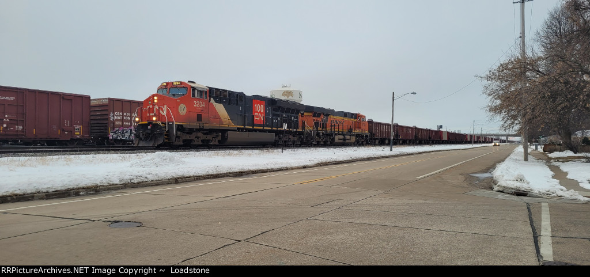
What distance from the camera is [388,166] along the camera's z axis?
832 inches

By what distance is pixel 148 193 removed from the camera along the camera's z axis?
33.2ft

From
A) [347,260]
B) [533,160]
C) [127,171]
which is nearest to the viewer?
[347,260]

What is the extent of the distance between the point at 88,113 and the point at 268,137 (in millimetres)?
13916

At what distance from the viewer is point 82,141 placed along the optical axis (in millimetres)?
26812

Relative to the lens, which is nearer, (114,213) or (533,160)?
(114,213)

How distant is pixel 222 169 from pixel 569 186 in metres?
13.1

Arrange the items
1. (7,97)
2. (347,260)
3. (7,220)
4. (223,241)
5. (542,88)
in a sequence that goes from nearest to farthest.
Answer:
(347,260), (223,241), (7,220), (542,88), (7,97)

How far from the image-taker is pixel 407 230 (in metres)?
5.86

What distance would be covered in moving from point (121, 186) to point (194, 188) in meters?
2.28

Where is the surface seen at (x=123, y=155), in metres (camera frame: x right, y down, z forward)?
(-8.55, 0.83, 17.42)

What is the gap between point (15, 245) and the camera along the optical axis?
4832 millimetres

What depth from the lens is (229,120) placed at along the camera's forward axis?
85.0 ft

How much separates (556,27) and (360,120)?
2633 cm

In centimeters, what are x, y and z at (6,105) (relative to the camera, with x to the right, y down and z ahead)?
(-1777, -202, 2148)

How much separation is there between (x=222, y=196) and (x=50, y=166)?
7.70 m

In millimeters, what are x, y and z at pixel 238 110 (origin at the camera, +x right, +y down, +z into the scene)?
(-4353, -2188, 27078)

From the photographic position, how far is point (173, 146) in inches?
912

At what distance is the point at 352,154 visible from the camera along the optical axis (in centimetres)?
3020

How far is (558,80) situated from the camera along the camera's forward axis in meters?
17.6

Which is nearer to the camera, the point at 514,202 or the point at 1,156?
the point at 514,202

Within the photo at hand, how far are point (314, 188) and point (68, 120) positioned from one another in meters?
21.5

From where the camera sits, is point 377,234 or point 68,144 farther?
point 68,144
